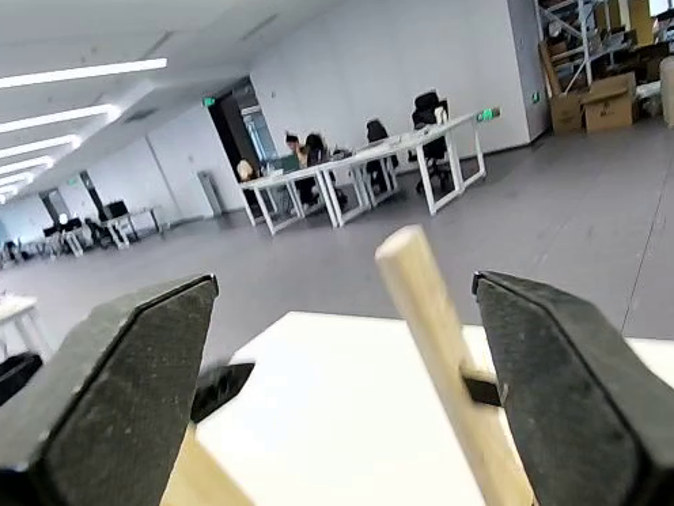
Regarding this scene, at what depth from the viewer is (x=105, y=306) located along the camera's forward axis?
74 mm

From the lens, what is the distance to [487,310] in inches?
3.67

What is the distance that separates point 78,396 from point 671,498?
0.07 metres

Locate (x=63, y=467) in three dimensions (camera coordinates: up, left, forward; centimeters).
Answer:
(-2.8, 3.5, 5.4)

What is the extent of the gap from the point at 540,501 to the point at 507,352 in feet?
0.09

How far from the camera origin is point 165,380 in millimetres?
76

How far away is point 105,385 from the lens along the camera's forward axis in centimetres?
6.1

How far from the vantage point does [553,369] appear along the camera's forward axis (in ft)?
0.21

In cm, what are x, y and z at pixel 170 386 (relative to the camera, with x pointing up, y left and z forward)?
(-2.5, 3.1, 7.8)

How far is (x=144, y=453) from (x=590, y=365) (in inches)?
2.79

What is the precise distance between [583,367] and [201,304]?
75mm

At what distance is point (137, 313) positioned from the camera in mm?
71

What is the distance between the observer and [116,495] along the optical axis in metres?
0.06

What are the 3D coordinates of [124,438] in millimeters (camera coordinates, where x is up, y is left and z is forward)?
(-29, 33, 64)

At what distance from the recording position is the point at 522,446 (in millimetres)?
78

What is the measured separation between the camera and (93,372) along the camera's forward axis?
0.06 meters
